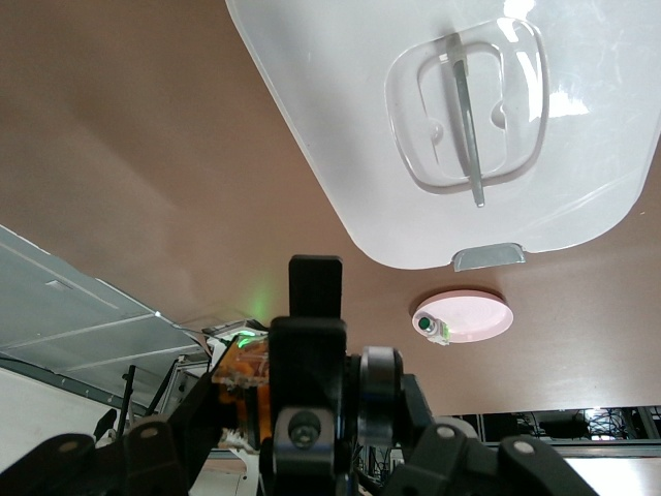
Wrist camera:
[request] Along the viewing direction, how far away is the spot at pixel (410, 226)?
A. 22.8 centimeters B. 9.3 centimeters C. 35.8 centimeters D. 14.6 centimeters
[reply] C
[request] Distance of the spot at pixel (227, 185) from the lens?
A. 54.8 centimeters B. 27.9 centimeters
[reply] A
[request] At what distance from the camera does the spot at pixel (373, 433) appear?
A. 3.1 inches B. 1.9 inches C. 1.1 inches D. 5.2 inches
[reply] D
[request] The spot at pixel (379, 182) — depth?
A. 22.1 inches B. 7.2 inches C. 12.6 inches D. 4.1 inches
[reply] C
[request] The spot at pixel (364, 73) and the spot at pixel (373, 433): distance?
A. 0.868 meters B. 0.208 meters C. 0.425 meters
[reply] B
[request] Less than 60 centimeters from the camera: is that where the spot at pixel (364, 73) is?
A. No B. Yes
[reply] B
